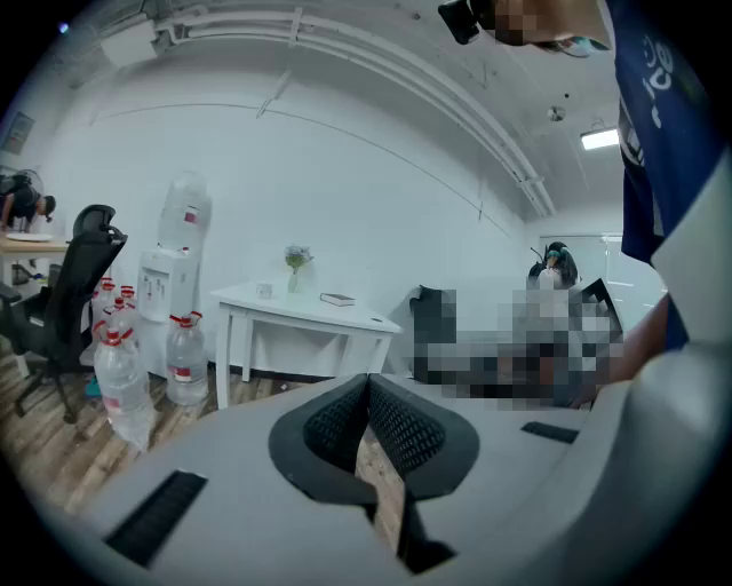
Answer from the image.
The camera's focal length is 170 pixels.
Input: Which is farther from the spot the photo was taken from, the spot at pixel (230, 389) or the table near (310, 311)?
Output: the spot at pixel (230, 389)
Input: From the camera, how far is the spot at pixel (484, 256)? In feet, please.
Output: 6.7 feet
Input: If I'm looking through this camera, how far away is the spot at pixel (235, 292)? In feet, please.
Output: 2.3 feet
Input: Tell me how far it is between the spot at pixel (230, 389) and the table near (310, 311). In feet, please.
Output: 3.4 feet
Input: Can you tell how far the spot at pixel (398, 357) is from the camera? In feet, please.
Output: 5.7 feet
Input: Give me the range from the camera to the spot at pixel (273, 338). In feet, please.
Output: 4.2 feet
